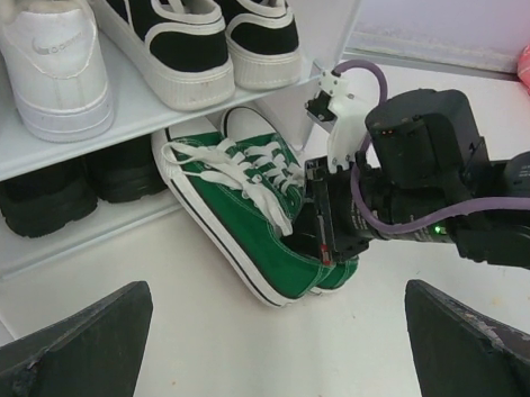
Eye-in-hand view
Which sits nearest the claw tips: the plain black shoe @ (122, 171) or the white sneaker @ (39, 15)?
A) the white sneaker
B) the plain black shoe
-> A
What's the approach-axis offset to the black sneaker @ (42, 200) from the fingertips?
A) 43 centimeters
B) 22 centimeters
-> B
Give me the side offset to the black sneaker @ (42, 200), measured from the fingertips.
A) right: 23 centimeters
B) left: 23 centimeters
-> B
